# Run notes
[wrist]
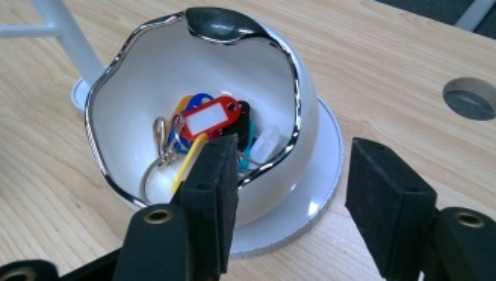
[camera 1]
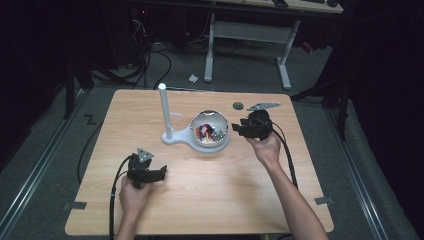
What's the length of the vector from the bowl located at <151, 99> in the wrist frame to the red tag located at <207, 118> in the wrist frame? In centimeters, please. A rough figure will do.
4 cm.

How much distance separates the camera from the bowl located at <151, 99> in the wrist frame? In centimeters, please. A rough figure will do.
24 cm.

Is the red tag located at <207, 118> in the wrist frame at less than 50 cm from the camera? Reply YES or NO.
YES.

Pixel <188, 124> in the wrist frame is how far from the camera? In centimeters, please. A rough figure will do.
24 cm.

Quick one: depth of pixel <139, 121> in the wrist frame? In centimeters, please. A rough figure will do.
24 cm.

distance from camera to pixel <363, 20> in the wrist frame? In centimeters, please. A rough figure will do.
35 cm.

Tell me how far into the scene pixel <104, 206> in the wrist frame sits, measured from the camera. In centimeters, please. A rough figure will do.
26 cm.

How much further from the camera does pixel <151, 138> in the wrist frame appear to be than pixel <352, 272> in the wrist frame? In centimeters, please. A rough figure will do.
3 cm.

